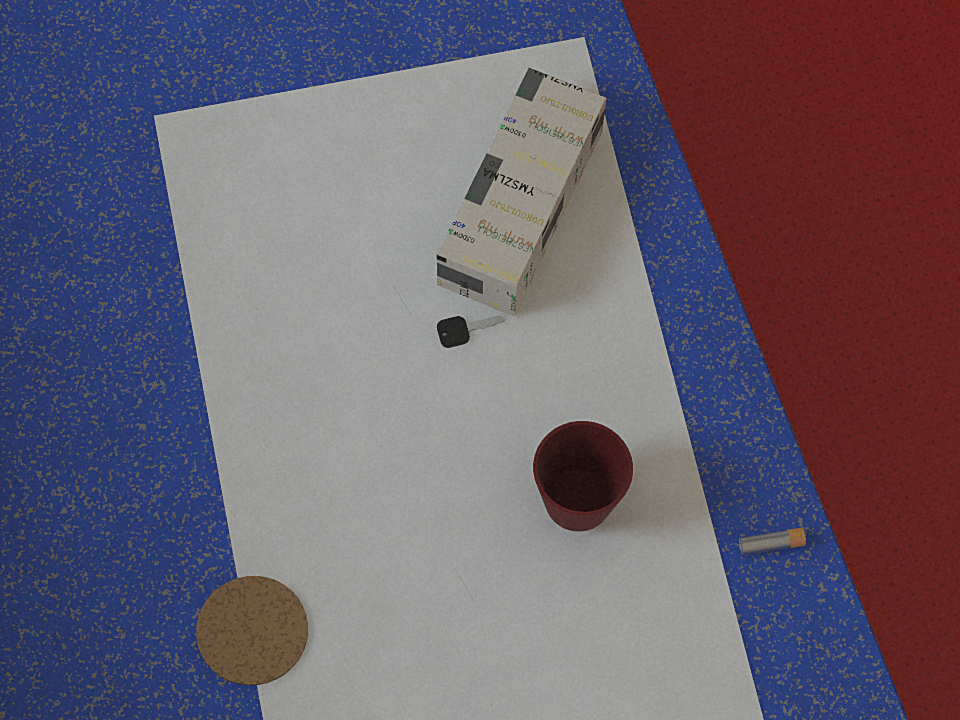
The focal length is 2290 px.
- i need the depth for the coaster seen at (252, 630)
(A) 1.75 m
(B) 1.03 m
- (A) 1.75 m
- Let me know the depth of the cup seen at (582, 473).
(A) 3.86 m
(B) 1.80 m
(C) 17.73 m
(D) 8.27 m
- (B) 1.80 m
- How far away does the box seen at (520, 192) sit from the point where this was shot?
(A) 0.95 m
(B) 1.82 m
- (B) 1.82 m
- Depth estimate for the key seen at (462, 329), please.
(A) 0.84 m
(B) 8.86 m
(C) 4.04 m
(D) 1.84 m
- (D) 1.84 m
